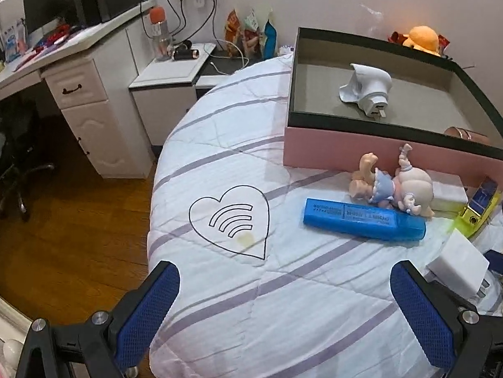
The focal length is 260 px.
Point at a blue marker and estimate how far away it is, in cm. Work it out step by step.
Location: (365, 219)
Edges: (362, 238), (367, 205)
Span in the image = sqrt((367 - 362)^2 + (238 - 205)^2) = 33 px
Physical span ≈ 2.6 cm
Distance from the camera = focal length * physical span / span in the image = 260 * 2.6 / 33 = 20.5 cm
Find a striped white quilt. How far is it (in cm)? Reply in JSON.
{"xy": [272, 298], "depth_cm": 16.2}
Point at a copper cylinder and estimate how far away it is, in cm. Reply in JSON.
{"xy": [464, 135], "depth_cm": 21.3}
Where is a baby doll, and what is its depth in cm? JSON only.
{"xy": [392, 188], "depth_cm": 20.2}
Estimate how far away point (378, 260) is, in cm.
18.2
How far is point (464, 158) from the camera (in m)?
0.21
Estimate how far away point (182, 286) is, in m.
0.16
